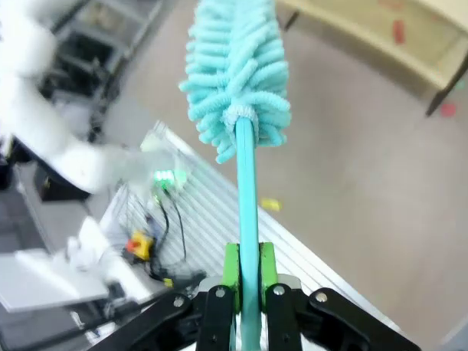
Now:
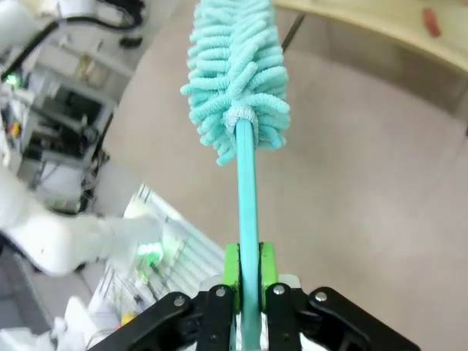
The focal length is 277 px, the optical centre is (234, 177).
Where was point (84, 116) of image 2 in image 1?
[96, 58]
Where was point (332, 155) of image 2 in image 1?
[313, 114]
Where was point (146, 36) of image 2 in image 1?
out of view
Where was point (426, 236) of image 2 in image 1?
[377, 185]
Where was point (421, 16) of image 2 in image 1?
[392, 26]
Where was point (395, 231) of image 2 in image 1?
[354, 177]
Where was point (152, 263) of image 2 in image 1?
[164, 187]
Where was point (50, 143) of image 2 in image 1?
[58, 82]
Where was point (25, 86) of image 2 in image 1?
hidden
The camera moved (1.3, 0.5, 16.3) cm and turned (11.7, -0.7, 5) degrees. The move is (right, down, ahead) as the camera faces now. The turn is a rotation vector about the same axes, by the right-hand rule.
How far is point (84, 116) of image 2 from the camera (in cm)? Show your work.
In image 1: (96, 58)
Lens distortion: too large to triangulate
Estimated depth ≈ 190.3 cm
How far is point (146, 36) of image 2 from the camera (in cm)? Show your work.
In image 1: out of view, so can't triangulate
Estimated depth ≈ 211.0 cm
